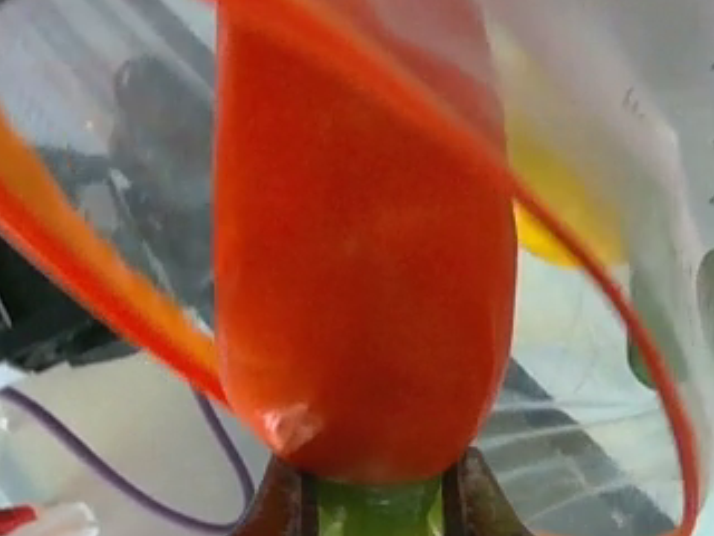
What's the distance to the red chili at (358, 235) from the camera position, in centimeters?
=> 11.7
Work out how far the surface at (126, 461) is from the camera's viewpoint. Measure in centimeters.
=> 65.2
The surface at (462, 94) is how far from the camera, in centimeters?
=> 11.9
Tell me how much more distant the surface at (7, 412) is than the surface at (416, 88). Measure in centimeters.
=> 64.2
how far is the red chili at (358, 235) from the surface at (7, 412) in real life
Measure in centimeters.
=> 70.6
